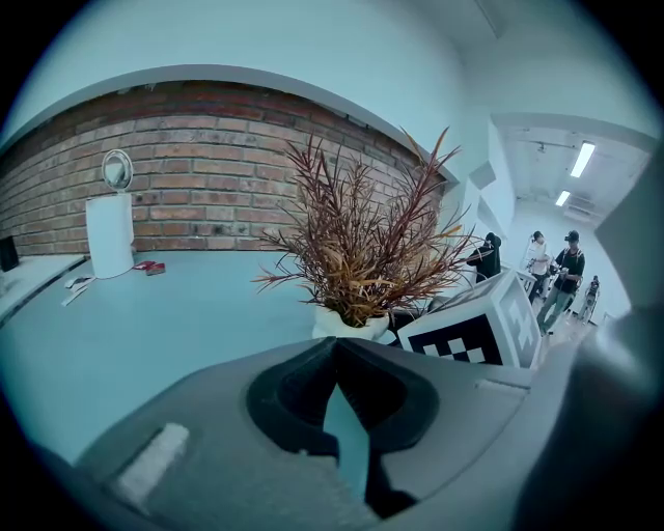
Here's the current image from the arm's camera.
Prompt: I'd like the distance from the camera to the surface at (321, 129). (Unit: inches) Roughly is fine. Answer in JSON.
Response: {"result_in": 21}

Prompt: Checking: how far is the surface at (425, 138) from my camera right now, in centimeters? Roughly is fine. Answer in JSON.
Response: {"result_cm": 65}

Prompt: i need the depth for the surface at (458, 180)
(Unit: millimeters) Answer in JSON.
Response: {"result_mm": 924}

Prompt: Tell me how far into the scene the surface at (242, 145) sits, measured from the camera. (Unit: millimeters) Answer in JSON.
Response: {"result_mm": 444}

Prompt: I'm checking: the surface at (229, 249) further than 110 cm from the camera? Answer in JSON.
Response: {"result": false}

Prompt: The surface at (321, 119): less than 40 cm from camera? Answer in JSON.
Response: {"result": false}

